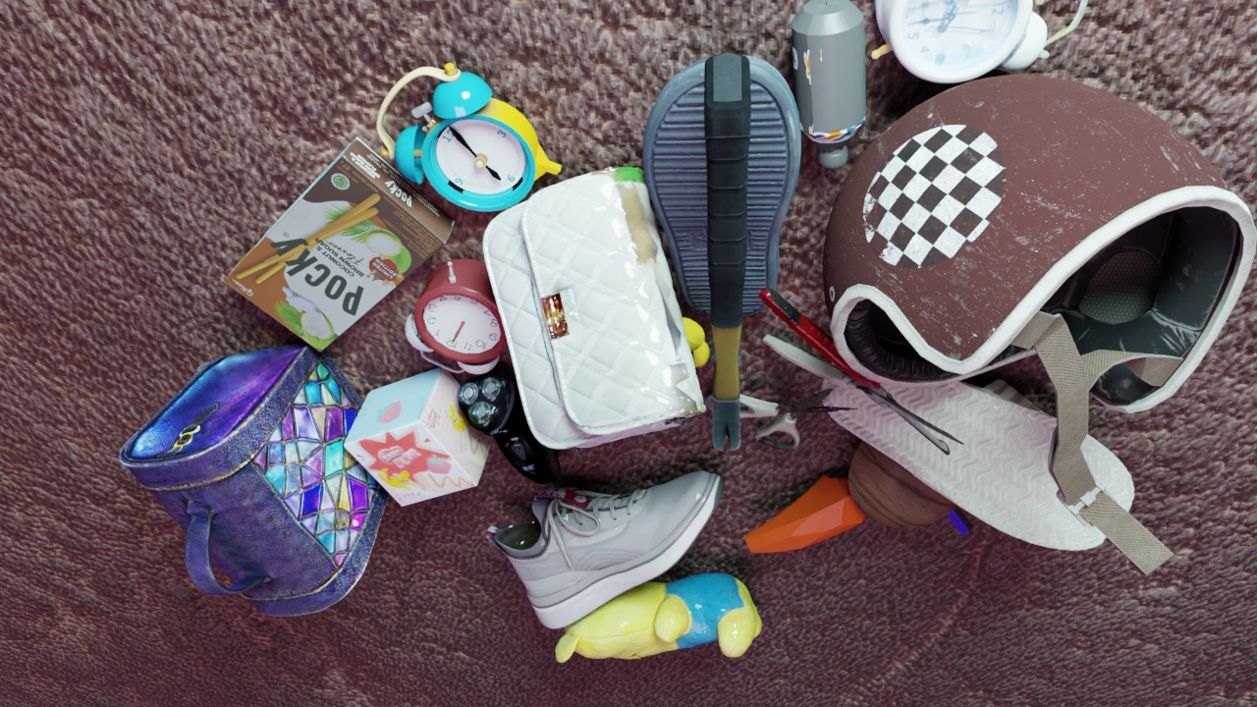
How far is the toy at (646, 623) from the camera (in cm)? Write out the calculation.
Edge pixels: (566, 628), (762, 622)
True span across the line of sight ≈ 21.1 cm
Span in the image = sqrt((762 - 566)^2 + (628 - 622)^2) = 196 px
Focal length ≈ 900 px
Depth = focal length * true span / span in the image = 900 * 21.1 / 196 = 96.9 cm
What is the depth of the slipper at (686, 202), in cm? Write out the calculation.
Edge pixels: (711, 57), (696, 310)
True span across the line of sight ≈ 18.1 cm
Span in the image = sqrt((711 - 696)^2 + (310 - 57)^2) = 253 px
Depth = focal length * true span / span in the image = 900 * 18.1 / 253 = 64.4 cm
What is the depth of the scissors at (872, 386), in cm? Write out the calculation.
Edge pixels: (759, 296), (950, 450)
True span across the line of sight ≈ 18.9 cm
Span in the image = sqrt((950 - 759)^2 + (450 - 296)^2) = 245 px
Depth = focal length * true span / span in the image = 900 * 18.9 / 245 = 69.4 cm
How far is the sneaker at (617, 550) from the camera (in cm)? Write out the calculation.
Edge pixels: (524, 587), (720, 477)
True span across the line of sight ≈ 22.5 cm
Span in the image = sqrt((720 - 524)^2 + (587 - 477)^2) = 225 px
Depth = focal length * true span / span in the image = 900 * 22.5 / 225 = 90.0 cm
